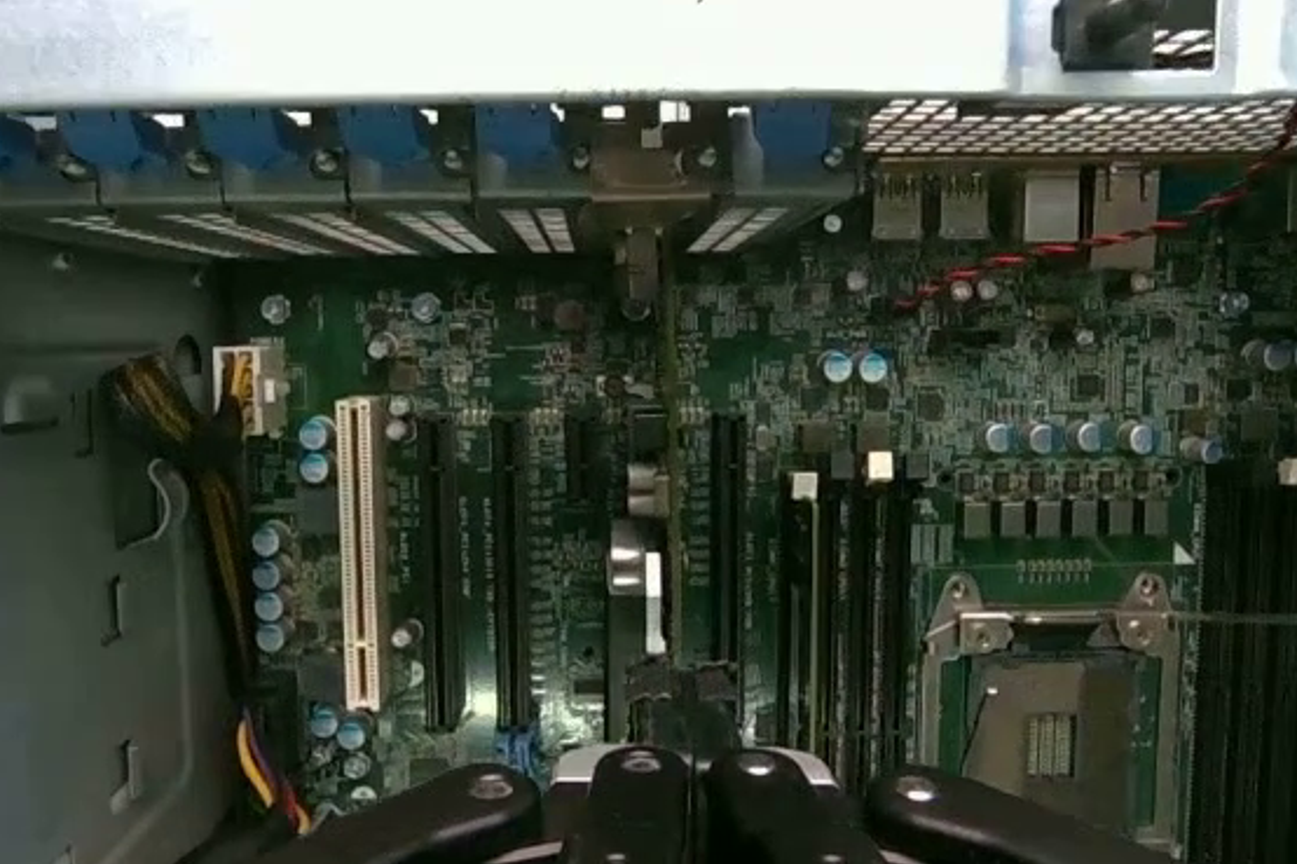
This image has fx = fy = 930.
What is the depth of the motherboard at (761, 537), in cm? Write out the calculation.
Real span ≈ 29.4 cm
Edge pixels: (252, 552), (1286, 522)
Apparent span = √((1286 − 252)² + (552 − 522)²) = 1034 px
Depth = focal length × real span / apparent span = 930 × 29.4 / 1034 = 26.4 cm
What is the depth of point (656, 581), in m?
0.196
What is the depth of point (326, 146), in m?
0.146
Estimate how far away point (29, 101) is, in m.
0.106
